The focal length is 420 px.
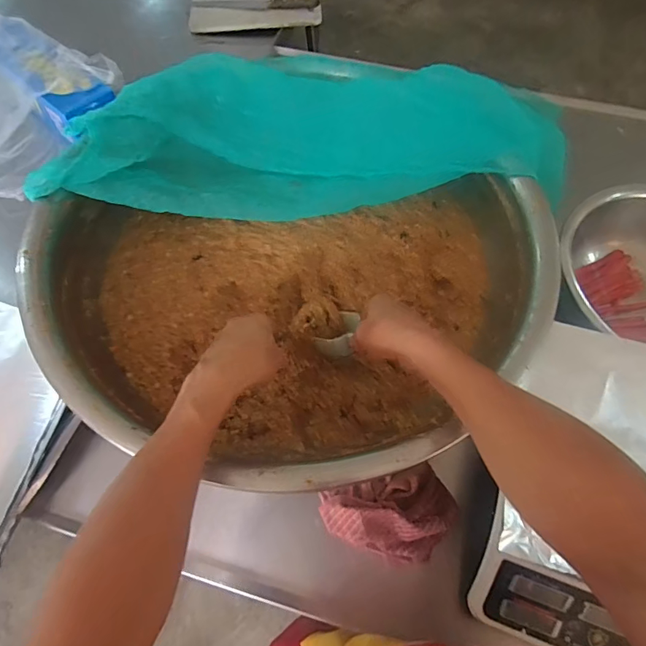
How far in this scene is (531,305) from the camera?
490 mm

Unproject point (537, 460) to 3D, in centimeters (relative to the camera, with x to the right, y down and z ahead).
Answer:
(16.0, 10.2, 31.2)

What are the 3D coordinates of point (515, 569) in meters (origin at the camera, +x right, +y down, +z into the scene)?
(0.209, 0.269, 0.457)

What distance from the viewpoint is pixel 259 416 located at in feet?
1.889

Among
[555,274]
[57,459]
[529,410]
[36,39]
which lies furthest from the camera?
[36,39]

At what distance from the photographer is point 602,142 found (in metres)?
0.921

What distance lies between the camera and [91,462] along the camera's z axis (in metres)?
0.585

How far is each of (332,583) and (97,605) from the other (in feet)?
1.141

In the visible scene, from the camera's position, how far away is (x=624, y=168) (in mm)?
933

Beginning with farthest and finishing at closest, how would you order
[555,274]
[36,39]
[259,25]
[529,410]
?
[259,25] > [36,39] > [555,274] > [529,410]

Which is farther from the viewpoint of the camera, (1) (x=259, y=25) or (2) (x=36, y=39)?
(1) (x=259, y=25)

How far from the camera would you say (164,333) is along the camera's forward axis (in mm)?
581

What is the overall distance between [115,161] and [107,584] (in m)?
0.532

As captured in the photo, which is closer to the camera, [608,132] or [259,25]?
[608,132]

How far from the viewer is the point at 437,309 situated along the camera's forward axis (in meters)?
0.646

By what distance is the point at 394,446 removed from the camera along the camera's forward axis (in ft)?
1.341

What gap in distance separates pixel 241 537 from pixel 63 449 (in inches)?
10.65

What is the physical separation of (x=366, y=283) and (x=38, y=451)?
50.7 centimetres

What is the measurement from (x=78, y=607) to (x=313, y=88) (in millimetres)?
715

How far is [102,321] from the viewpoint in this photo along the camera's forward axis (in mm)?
593

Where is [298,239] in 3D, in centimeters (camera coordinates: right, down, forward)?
(-3.8, -12.8, 64.0)

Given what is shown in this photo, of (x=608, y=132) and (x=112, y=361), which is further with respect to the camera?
(x=608, y=132)

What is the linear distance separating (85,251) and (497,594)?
68.4 centimetres
